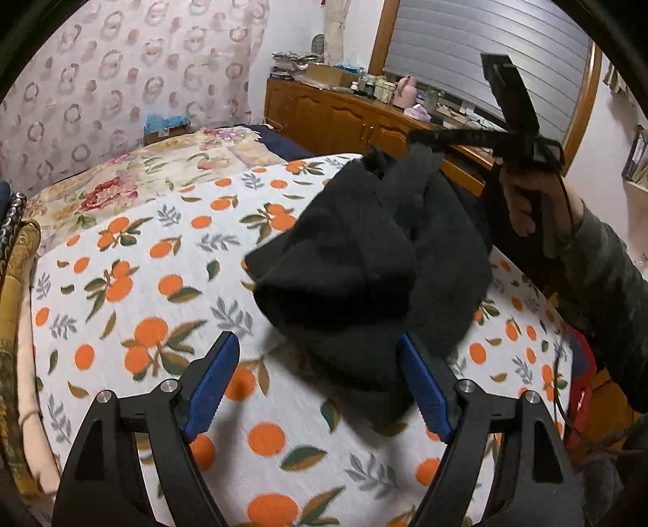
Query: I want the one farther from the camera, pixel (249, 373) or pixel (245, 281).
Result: pixel (245, 281)
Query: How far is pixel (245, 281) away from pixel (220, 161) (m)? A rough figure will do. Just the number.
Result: 0.89
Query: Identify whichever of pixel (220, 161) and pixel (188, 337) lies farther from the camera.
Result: pixel (220, 161)
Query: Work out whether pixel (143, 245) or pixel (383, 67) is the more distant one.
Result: pixel (383, 67)
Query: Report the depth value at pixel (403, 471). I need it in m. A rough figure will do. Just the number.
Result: 0.12
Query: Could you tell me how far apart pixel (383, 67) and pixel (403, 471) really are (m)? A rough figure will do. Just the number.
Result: 2.12
